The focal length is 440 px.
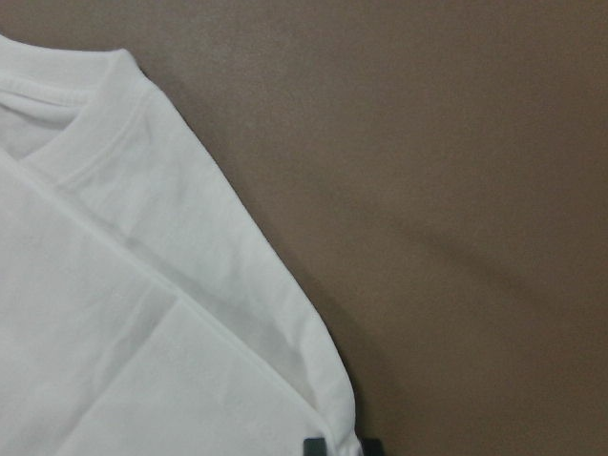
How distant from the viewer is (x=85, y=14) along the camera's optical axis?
0.712 feet

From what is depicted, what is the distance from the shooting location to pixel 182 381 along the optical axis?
0.170m

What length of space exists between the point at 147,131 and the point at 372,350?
133 mm

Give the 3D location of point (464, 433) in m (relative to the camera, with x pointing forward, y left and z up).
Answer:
(0.154, -0.056, -0.072)

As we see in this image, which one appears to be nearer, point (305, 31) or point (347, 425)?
point (347, 425)

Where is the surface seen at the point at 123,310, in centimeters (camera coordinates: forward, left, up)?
(18.1, 7.4, -3.4)

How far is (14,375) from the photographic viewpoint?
0.187 meters

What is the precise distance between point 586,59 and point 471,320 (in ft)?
0.353

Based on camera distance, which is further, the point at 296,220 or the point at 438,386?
the point at 296,220

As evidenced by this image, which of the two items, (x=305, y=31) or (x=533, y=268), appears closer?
(x=533, y=268)

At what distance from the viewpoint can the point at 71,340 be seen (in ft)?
0.604

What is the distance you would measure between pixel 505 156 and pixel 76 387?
0.631ft

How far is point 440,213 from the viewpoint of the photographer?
0.549ft

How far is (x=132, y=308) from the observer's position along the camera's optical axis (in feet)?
0.593

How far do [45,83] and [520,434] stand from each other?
250mm

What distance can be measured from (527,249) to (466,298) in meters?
0.028

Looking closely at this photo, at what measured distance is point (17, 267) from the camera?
0.642 ft

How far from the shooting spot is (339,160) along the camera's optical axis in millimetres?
179

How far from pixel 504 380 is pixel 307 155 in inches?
4.38

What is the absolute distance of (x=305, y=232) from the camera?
17.7cm

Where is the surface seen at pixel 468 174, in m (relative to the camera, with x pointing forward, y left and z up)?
(0.168, -0.062, 0.020)
